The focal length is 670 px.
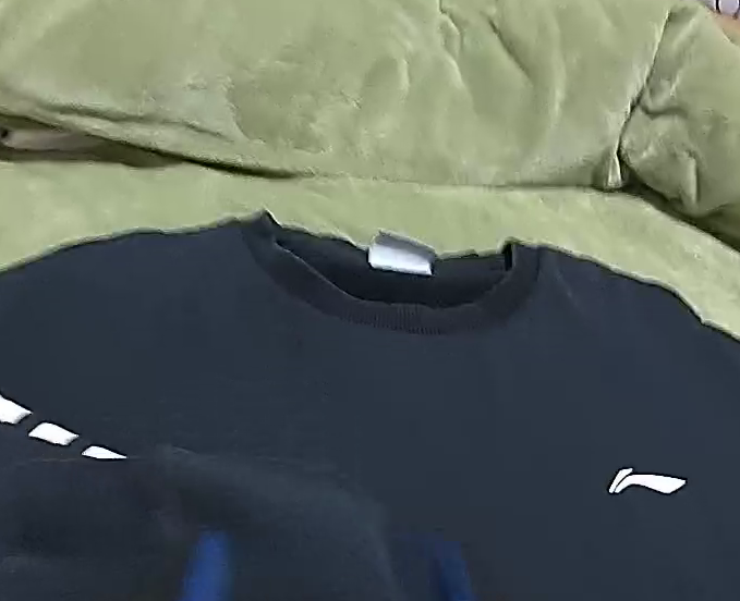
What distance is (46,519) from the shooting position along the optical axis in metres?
0.210

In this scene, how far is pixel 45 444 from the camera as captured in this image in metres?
0.235

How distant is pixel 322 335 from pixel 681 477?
0.192 metres

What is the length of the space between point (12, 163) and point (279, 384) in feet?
0.951

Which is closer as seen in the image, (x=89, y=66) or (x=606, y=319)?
(x=606, y=319)

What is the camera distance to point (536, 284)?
1.243ft

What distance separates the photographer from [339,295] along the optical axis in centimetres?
34.9

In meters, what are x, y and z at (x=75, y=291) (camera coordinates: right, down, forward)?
(-0.151, -0.007, 0.323)

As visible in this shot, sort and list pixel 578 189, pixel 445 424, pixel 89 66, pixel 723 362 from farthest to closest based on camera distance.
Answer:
pixel 578 189, pixel 89 66, pixel 723 362, pixel 445 424

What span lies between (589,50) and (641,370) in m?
0.281

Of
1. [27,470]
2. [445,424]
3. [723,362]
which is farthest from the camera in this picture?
[723,362]

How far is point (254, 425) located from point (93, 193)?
0.756 ft

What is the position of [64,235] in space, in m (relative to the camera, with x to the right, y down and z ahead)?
(-0.182, -0.043, 0.374)

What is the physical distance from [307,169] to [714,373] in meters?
0.296

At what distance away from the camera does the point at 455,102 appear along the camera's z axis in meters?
0.489

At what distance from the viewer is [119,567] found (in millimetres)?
204

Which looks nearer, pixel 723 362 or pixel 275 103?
pixel 723 362

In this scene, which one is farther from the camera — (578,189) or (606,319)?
(578,189)

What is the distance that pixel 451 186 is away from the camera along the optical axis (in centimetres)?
47.4

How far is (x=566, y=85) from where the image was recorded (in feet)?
1.604

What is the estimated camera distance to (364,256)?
377mm

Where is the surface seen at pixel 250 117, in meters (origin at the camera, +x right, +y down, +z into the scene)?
(-0.081, -0.128, 0.448)

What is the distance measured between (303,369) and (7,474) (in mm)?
140
